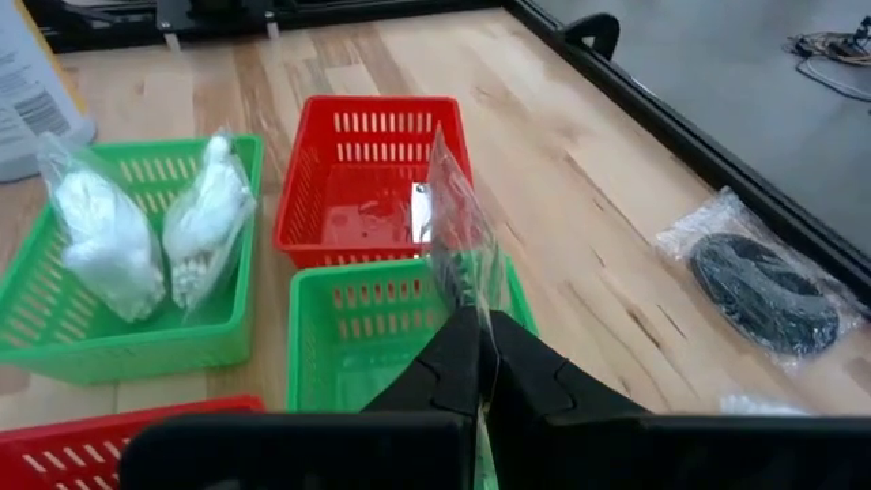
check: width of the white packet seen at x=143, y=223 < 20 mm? Nope.
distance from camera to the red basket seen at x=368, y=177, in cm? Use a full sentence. The range from the camera to the red basket seen at x=368, y=177 is 35.6 cm.
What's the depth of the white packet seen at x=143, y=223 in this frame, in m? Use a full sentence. In camera coordinates, the white packet seen at x=143, y=223 has a depth of 0.249 m.
